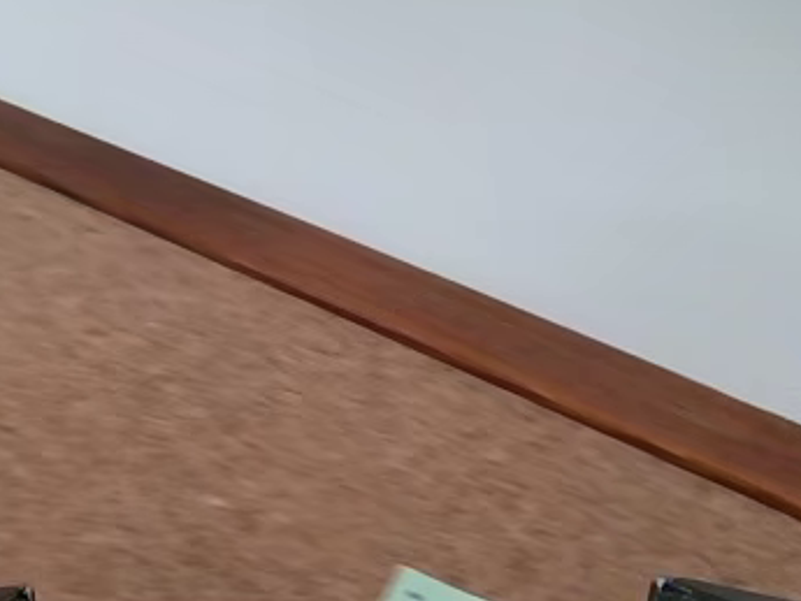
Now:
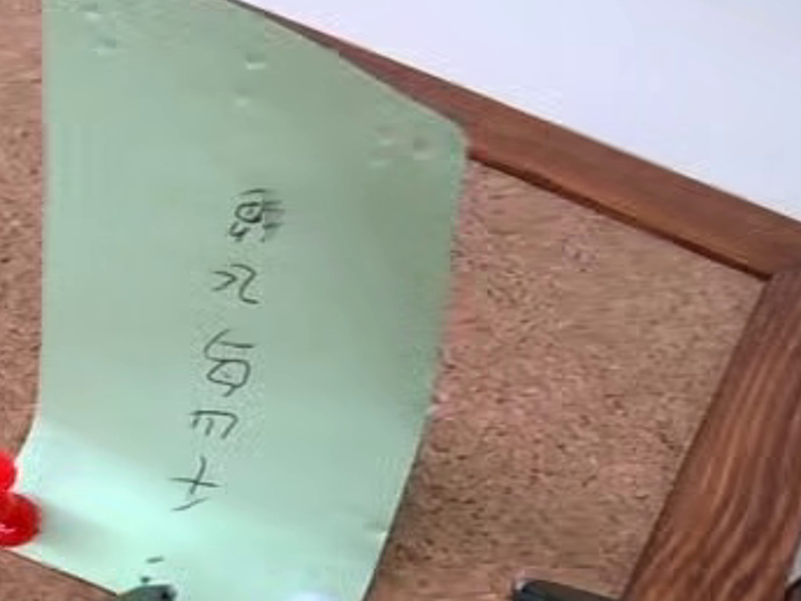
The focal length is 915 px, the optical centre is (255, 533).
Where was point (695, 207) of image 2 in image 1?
out of view
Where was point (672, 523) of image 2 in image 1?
out of view
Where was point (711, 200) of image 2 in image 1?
out of view
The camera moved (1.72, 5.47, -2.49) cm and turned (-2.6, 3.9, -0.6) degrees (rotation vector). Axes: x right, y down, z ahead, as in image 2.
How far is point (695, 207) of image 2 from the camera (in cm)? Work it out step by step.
Match in image 1: out of view, so can't triangulate
Depth by eye: about 16.5 cm
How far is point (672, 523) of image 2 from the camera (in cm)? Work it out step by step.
Match in image 1: out of view, so can't triangulate
Depth by eye: about 12.4 cm
